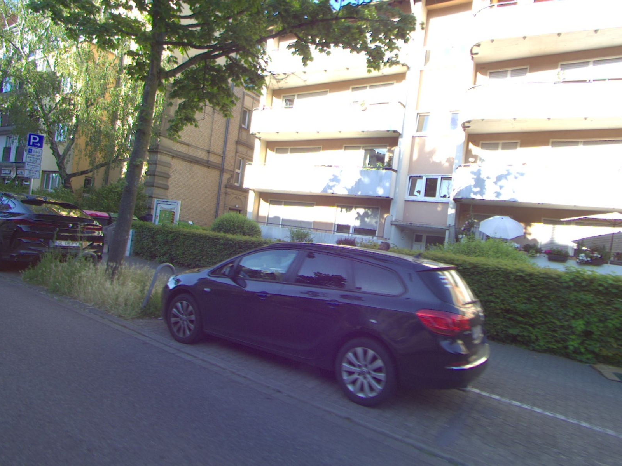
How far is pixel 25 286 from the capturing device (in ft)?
24.5

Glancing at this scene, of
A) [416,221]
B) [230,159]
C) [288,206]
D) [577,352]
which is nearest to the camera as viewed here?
[577,352]

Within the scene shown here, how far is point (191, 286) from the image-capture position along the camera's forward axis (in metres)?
5.22

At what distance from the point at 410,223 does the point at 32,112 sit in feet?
58.8

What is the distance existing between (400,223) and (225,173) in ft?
45.9

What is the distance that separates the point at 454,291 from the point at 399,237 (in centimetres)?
1283

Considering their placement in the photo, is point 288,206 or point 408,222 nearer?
point 408,222

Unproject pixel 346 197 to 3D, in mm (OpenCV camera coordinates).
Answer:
(1714, -1600, 18095)

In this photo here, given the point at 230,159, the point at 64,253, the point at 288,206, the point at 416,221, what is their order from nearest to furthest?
the point at 64,253 → the point at 416,221 → the point at 288,206 → the point at 230,159

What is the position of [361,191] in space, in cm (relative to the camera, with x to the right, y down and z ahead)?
(218, -171, 1642)

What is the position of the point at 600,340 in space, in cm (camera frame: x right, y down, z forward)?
(503, 180, 632)

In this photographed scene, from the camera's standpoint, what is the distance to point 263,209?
826 inches

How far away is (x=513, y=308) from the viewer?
698cm

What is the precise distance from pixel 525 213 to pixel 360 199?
691cm

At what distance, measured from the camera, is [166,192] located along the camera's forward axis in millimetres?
22418

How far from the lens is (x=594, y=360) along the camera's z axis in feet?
20.6

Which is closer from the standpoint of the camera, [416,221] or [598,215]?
[598,215]

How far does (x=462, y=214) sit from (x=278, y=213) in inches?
376

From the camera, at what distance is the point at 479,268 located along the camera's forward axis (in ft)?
24.2

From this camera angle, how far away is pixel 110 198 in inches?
776

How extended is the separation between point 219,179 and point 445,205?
50.3ft

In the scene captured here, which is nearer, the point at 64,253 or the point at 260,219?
the point at 64,253

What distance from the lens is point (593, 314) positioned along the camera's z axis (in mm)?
6325
